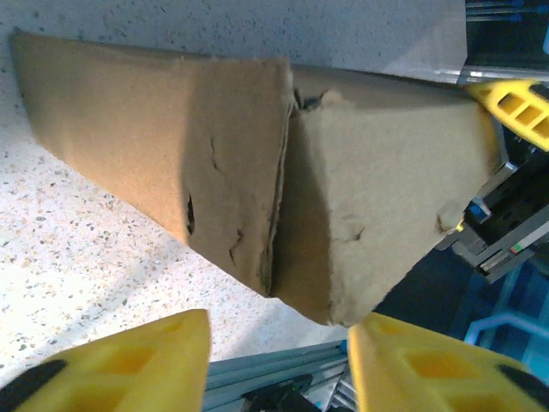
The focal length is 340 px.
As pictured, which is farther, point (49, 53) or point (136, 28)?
point (136, 28)

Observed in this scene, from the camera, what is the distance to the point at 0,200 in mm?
165

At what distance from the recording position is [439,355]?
0.229 ft

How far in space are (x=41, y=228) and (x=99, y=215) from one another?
3.2 cm

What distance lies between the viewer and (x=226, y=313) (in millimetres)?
346

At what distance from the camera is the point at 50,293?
0.652 ft

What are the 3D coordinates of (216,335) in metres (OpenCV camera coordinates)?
(-0.060, 0.134, 0.344)

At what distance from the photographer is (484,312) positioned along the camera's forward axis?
0.676 m

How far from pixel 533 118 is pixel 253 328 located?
0.334 meters

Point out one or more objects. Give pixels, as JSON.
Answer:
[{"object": "box", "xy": [257, 172]}]

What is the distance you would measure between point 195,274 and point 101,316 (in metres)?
0.081

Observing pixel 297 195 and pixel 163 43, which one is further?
pixel 163 43

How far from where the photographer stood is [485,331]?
0.665 m

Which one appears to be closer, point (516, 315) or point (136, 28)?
point (136, 28)

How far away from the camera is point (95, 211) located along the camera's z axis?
0.205m

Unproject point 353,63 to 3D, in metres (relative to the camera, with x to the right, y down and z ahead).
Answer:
(0.093, -0.166, 0.387)

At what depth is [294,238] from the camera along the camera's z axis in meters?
0.075

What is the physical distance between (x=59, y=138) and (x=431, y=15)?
1.910 ft
